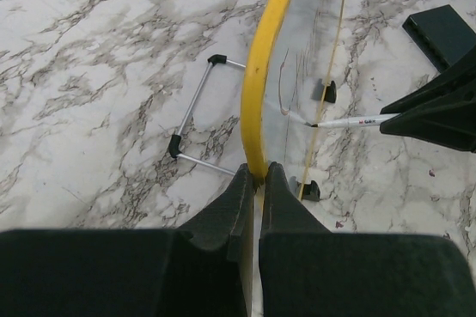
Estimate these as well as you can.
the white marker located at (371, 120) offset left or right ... 9.4 cm right
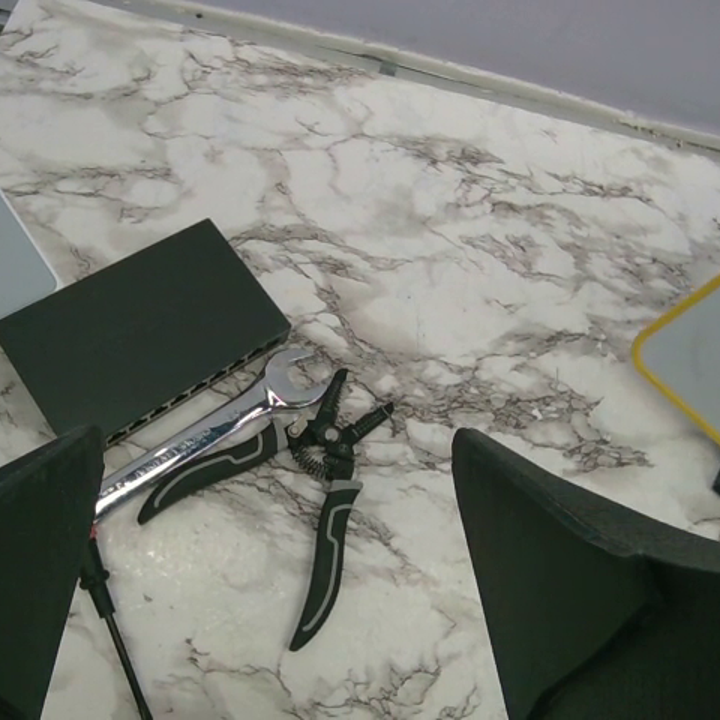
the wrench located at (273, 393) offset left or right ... 1.3 cm left
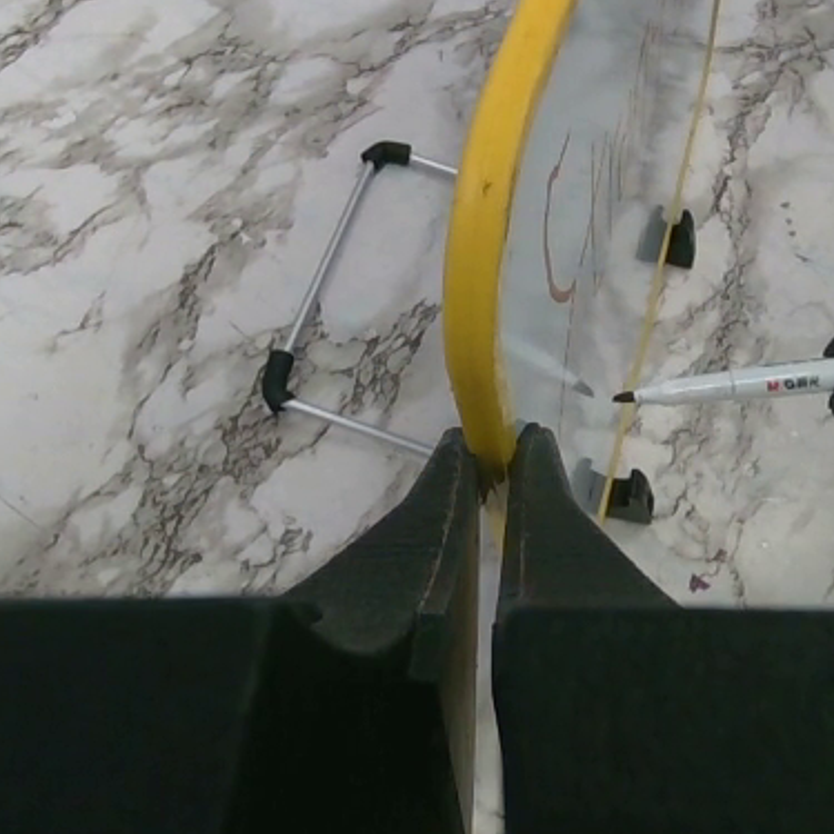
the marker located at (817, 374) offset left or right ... 8.8 cm right
